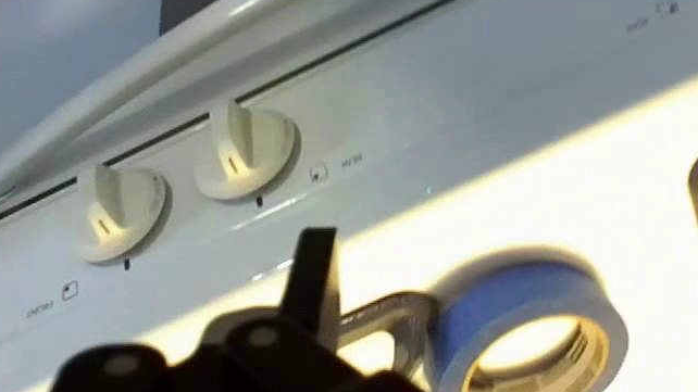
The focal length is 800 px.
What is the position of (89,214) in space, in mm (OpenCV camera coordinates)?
(-129, 9, 411)

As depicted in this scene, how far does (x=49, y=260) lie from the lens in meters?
0.443

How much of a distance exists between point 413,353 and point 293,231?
8.5cm

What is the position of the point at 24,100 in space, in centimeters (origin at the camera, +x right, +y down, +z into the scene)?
(-24.0, -7.2, 60.9)

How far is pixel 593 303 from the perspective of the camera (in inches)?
15.47

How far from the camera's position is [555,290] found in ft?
1.264

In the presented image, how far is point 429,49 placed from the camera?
42.3cm

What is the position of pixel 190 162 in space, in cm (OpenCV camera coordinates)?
(-8.5, -1.9, 43.9)

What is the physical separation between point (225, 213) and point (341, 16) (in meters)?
0.147

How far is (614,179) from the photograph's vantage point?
1.212 ft

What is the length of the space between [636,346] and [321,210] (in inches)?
8.41

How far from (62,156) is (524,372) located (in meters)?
0.304

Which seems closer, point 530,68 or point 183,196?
point 530,68

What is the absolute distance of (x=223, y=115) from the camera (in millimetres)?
406

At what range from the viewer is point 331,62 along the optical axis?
44.8 cm

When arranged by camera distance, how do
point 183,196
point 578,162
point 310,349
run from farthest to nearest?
point 183,196 → point 578,162 → point 310,349

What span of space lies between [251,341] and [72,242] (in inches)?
13.85

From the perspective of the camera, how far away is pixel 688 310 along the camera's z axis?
44.7 cm

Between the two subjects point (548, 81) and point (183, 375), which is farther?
point (548, 81)

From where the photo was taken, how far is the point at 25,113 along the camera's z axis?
59.1 centimetres

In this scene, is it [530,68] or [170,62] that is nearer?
[530,68]

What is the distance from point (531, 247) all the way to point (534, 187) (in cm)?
4.0

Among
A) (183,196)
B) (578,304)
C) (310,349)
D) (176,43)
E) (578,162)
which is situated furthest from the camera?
(176,43)
